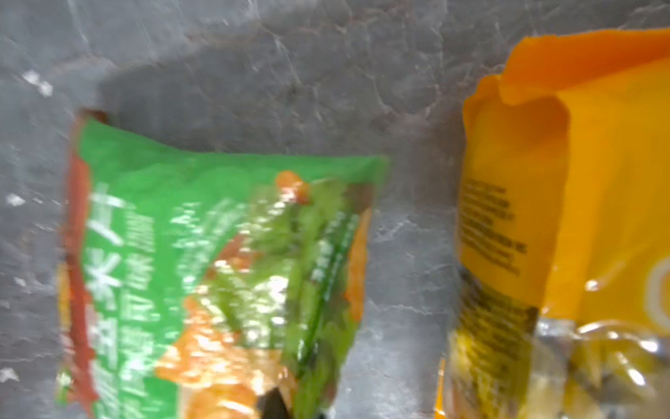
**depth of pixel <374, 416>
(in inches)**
6.5

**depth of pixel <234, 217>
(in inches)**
3.5

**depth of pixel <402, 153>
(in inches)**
5.6

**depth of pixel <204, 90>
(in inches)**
5.4

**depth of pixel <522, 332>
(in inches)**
3.7

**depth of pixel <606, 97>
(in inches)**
3.2

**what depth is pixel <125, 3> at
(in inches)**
5.2

